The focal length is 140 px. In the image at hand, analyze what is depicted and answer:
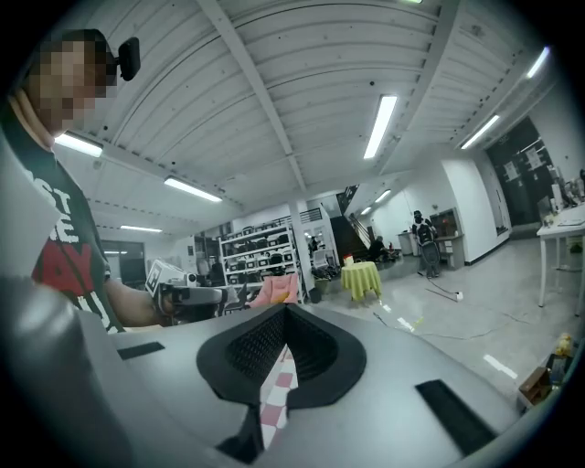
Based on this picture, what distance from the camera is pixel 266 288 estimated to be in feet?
7.54

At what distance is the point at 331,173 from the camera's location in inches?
127.42

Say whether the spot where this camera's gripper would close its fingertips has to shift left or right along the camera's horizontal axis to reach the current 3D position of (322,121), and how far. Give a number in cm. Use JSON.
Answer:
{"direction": "right", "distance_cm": 43.7}

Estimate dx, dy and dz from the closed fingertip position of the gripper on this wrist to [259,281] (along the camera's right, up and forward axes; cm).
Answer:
(-86.7, -121.3, 335.4)

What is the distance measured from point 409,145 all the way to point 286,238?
355.6 centimetres

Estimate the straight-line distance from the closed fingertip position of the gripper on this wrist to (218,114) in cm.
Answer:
207.5

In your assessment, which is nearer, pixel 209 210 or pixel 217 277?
pixel 209 210

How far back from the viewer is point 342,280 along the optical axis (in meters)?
2.53

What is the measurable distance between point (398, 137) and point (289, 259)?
3.25 meters

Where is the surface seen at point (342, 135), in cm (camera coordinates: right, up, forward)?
(84.4, 166.5, 199.5)

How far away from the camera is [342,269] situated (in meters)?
2.52

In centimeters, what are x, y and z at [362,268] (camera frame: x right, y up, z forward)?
(119.4, -59.4, 219.0)

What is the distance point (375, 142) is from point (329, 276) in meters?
3.11

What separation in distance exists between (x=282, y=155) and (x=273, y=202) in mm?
1683

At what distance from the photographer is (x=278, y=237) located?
3404mm

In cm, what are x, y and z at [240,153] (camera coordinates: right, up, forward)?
(-84.5, 131.8, 200.5)

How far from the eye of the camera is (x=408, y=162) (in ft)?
9.32

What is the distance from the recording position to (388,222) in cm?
530.9

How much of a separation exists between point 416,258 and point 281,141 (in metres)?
4.49

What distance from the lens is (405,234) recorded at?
379.7 cm

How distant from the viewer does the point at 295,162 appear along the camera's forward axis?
240.1 cm

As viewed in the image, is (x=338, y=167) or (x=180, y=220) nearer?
(x=338, y=167)

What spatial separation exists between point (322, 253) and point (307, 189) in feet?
6.37

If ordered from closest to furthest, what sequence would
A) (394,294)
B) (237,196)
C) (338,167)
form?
(394,294), (338,167), (237,196)

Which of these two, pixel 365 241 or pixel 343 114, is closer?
pixel 343 114

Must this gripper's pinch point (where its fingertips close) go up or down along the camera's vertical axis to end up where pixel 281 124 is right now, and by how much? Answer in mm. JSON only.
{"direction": "up", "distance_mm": 1420}

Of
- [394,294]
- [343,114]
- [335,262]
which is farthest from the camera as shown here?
[335,262]
